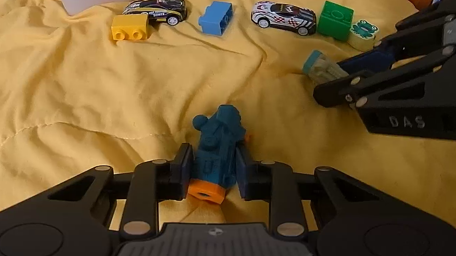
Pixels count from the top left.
Is the yellow studded block at pixel <126, 26>'s pixel column index in the image lower than the blue hollow block at pixel <214, 21>'s?
=> yes
If the yellow studded block at pixel <126, 26> were moved to the other side of the blue hollow block at pixel <214, 21>, which way would it travel in the picture, right or left?
=> right
From which side should air be blown at the yellow cloth at pixel <43, 100> to move it toward the photo's middle, right or left?
=> left
Assuming x increases rightward, does the yellow cloth at pixel <43, 100> have a smaller x-coordinate than the image's centre pixel?
=> yes
